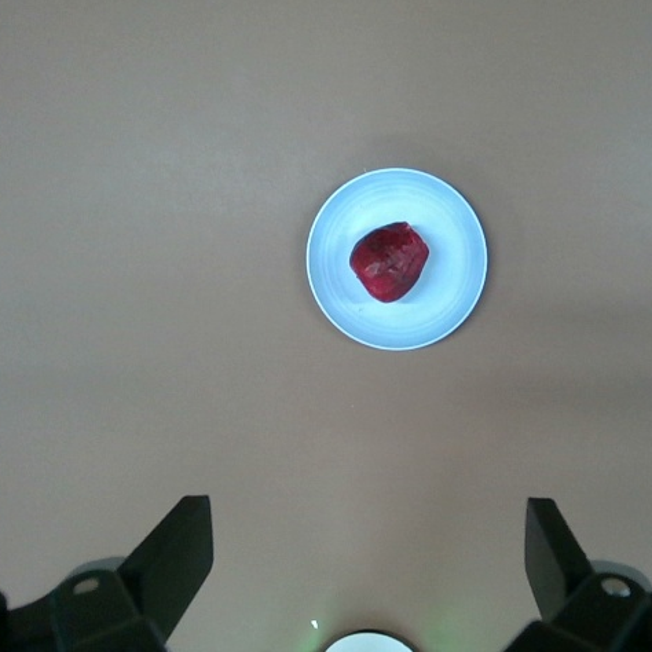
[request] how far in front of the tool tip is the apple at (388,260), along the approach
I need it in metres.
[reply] 0.384 m.
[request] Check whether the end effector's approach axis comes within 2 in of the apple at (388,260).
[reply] Nope.
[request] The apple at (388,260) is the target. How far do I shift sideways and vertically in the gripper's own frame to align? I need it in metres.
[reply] 0.004 m to the left, then 0.097 m up.
